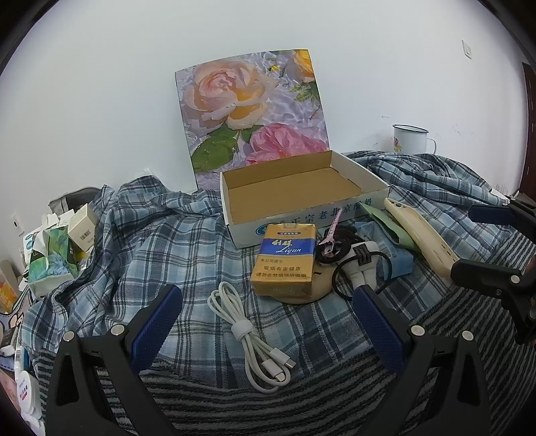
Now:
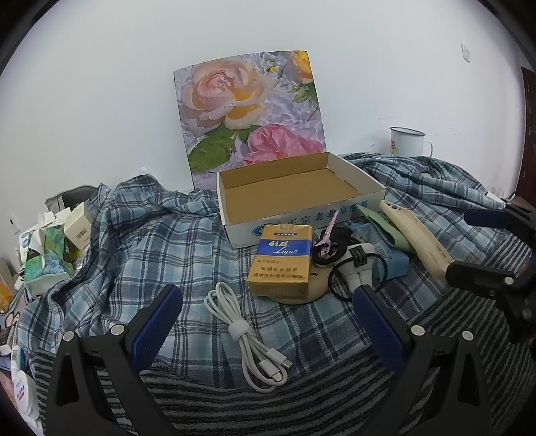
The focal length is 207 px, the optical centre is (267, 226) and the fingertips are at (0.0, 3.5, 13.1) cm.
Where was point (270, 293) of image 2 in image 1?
[273, 292]
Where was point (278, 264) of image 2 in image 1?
[281, 263]
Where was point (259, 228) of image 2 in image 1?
[262, 228]
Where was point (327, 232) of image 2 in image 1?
[330, 231]
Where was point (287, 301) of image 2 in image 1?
[291, 300]
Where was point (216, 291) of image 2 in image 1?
[219, 291]
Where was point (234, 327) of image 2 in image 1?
[237, 327]
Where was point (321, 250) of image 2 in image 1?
[325, 249]
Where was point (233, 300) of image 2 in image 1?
[236, 300]
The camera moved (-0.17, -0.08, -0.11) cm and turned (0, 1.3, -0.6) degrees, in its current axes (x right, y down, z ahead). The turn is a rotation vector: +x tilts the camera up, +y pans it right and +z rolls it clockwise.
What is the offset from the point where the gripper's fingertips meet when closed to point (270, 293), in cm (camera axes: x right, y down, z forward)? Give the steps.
Match in image 1: (273, 292)
Lens distortion: small
With the camera's turn undone = (273, 292) rotated by (0, -1.3, 0.6) degrees = (268, 292)
Disparity in x = 268 - 270 = -2 px, too small to triangulate
Depth ~ 17.9 cm
Right of the camera ~ 0.2 cm
Down from the camera ~ 6.0 cm
Offset = (right, down, depth) - fingertips = (0.2, 6.0, 17.9) - (0.0, 3.5, 13.1) = (0.2, 2.5, 4.8) cm
Between the fingers? no
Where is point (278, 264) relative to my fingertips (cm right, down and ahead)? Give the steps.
Match in image 1: (281, 263)
Lens distortion: small
With the camera's turn undone = (281, 263) rotated by (0, -1.3, 0.6) degrees = (276, 263)
Disparity in x = 276 - 278 = -2 px, too small to triangulate
Depth ~ 18.4 cm
Right of the camera = (x - centre x) * depth / focal length = (278 - 267) * 18.4 / 207 = 1.0 cm
Down from the camera = (y - centre y) * depth / focal length = (264 - 226) * 18.4 / 207 = 3.4 cm
Offset = (right, down, depth) - fingertips = (1.0, 3.4, 18.4) - (0.0, 3.5, 13.1) = (1.0, -0.1, 5.3) cm
Between the fingers? no
